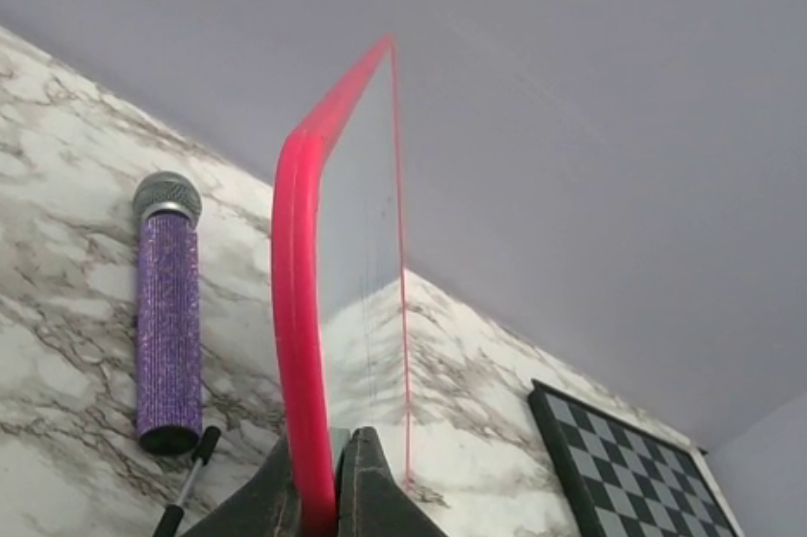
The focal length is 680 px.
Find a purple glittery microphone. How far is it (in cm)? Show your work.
Pixel: (168, 327)
Edge pixels: (136, 313), (198, 313)
Apparent size = 198 - 136 = 62 px
Real size ≈ 3.9 cm
Distance = focal length · real size / apparent size = 680 · 3.9 / 62 = 42.8 cm
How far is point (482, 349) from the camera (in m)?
0.761
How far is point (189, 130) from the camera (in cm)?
66.7
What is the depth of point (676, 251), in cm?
78.9
